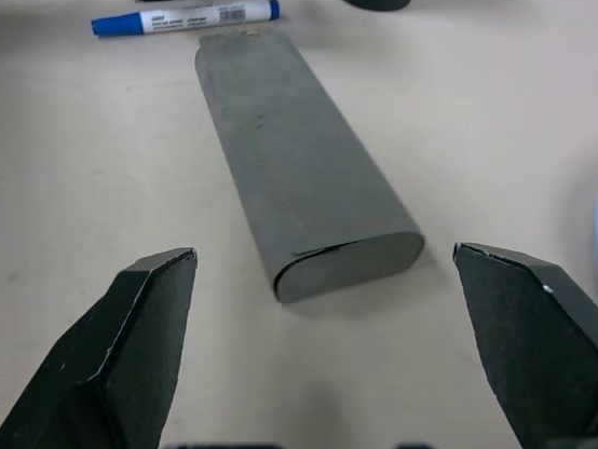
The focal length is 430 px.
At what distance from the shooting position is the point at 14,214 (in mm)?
166

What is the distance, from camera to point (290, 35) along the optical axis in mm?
278

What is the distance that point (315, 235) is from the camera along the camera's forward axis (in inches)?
5.64

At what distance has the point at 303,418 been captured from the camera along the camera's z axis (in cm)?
12.9

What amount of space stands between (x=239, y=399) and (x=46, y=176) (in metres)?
0.130

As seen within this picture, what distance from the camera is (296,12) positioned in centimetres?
29.9

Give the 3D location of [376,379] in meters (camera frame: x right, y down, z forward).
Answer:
(0.025, 0.050, 0.139)

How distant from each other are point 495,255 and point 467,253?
0.012m

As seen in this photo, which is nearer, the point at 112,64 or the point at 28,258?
the point at 28,258

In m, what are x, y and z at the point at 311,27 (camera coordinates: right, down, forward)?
(0.008, -0.134, 0.287)

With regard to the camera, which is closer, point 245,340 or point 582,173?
point 245,340

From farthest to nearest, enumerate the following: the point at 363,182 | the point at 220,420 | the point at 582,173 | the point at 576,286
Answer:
1. the point at 582,173
2. the point at 363,182
3. the point at 220,420
4. the point at 576,286

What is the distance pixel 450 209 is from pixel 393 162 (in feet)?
0.122

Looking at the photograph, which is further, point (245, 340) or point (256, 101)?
point (256, 101)

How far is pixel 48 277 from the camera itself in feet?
0.492

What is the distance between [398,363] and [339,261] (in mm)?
39

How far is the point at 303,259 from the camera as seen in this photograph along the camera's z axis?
0.139 meters

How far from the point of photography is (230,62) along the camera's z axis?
0.212 metres

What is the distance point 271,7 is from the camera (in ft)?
0.923

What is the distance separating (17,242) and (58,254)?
0.71 inches

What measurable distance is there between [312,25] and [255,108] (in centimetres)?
13.5

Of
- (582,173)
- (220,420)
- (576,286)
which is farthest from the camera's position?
(582,173)

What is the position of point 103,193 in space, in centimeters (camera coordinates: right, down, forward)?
(-8.4, -1.3, 17.8)
